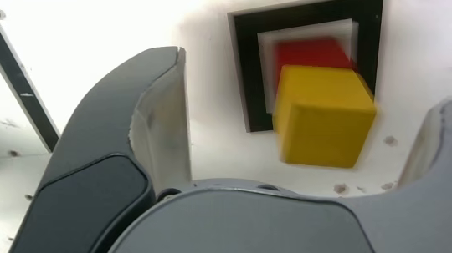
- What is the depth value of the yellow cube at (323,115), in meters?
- 0.160 meters.
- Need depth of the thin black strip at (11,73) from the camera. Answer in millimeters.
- 267 millimeters.
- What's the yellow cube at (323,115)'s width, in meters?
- 0.053 meters.
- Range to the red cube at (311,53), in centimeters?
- 20.5 centimeters.
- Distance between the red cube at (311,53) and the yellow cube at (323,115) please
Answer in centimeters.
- 5.8 centimeters.
